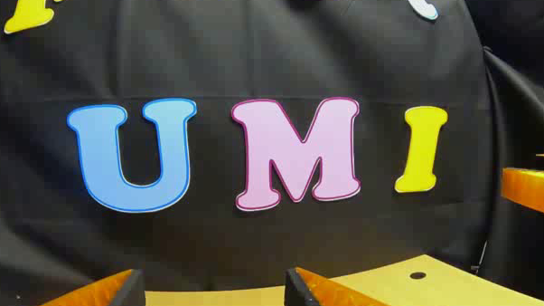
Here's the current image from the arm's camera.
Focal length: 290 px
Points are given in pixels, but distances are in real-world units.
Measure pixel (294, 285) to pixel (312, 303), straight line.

2.3 cm

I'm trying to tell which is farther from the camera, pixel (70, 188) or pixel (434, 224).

pixel (434, 224)

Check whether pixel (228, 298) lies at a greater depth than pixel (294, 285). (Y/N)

Y

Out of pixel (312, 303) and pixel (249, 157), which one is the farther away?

pixel (249, 157)

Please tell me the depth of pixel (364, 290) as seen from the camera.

75.5 cm

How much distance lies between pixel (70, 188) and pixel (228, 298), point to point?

56.5 cm

